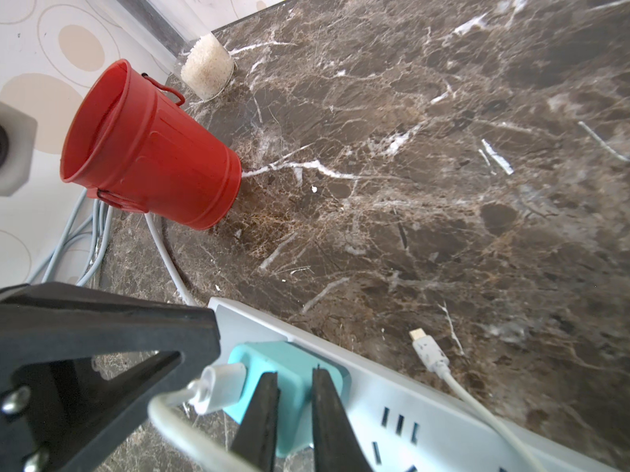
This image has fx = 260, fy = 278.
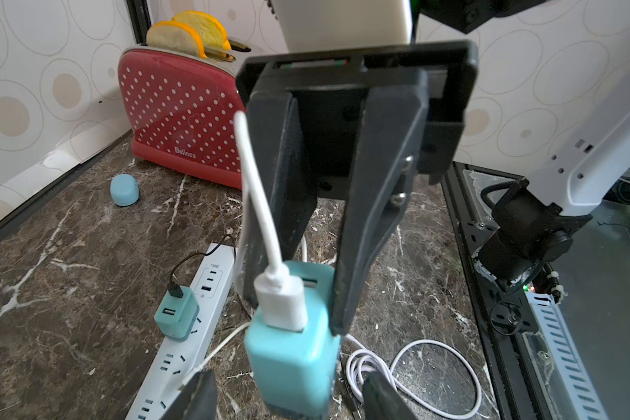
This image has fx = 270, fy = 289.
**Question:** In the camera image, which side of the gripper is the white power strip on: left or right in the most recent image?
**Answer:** left

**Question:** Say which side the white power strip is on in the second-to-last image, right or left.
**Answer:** right

